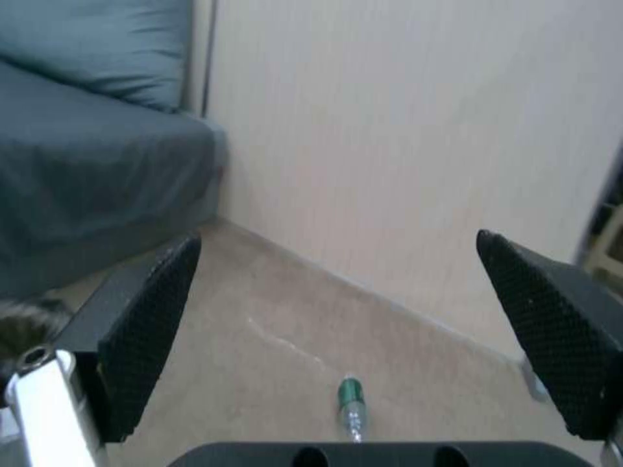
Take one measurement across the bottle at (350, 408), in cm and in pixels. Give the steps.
Actual size ≈ 5.3 cm
Endpoints: (339, 409), (365, 408)
Apparent size = sqrt((365 - 339)^2 + (409 - 408)^2) = 26 px
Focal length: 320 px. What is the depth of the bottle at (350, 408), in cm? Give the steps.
Distance from the camera = focal length * actual size / apparent size = 320 * 5.3 / 26 = 65.2 cm
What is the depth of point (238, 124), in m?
1.227
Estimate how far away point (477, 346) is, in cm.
107.2
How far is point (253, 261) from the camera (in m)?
1.124
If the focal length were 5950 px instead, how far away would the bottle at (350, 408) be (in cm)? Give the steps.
Distance from the camera = focal length * actual size / apparent size = 5950 * 5.3 / 26 = 1212.9 cm
